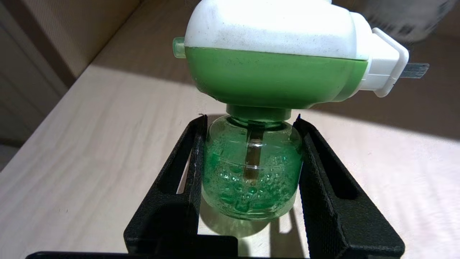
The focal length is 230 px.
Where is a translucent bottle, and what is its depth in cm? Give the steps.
Pixel: (253, 163)
Edge pixels: (246, 219), (257, 121)
Span in the image = √((257 − 246)² + (219 − 121)²) = 99 px
Physical span ≈ 4.5 cm
Distance = focal length × physical span ÷ span in the image = 230 × 4.5 ÷ 99 = 10.5 cm
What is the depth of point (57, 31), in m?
0.165
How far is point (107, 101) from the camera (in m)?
0.181
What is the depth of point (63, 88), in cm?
19.9
